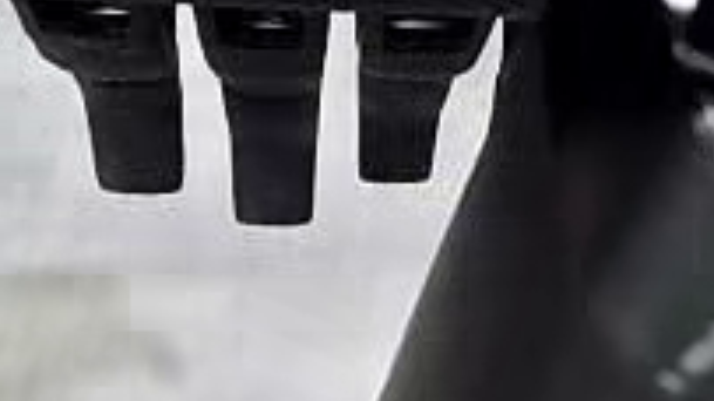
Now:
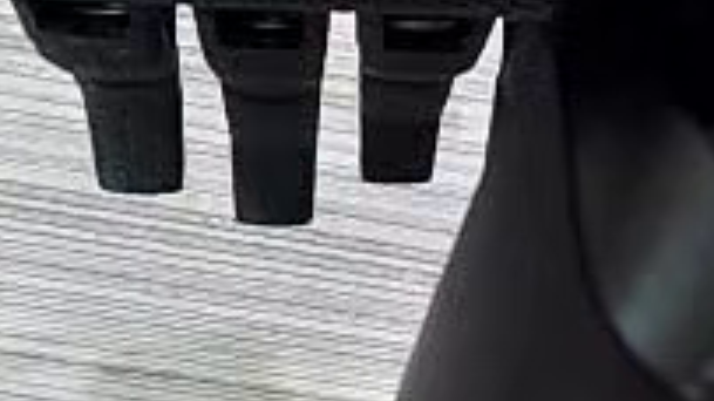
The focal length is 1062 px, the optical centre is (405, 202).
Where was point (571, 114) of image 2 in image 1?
on the gripper
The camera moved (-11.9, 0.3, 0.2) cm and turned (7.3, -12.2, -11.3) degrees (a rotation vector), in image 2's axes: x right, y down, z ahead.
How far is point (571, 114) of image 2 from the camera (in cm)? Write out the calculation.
Match in image 1: it moves with the camera, so can't triangulate
Depth ~ 6.6 cm
